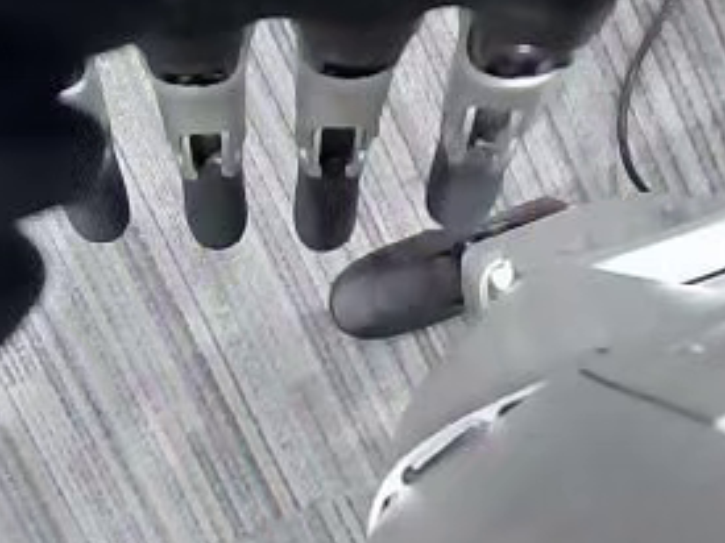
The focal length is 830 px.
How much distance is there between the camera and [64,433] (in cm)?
68.0

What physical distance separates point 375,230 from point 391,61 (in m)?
0.49

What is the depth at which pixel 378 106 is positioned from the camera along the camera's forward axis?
0.522 feet

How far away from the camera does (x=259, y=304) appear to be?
25.83 inches

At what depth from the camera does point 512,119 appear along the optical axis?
15.8 cm

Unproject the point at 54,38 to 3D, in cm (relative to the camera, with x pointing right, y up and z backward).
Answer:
(-2.2, 1.7, -5.8)

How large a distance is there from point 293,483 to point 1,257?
65.1 cm

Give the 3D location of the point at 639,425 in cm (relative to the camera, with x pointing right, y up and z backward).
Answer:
(4.1, -2.4, -13.5)

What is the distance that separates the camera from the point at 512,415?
0.534 feet

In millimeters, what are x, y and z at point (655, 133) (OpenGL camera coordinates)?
(209, 100, -676)

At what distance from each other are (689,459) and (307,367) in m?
0.55

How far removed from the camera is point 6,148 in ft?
0.18

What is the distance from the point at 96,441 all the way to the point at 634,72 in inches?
20.02

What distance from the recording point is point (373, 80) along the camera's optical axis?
0.15 metres

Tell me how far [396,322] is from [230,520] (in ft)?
0.77

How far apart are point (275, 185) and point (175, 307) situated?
5.01 inches

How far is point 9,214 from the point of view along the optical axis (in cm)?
5.9

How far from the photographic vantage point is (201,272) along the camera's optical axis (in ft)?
2.14
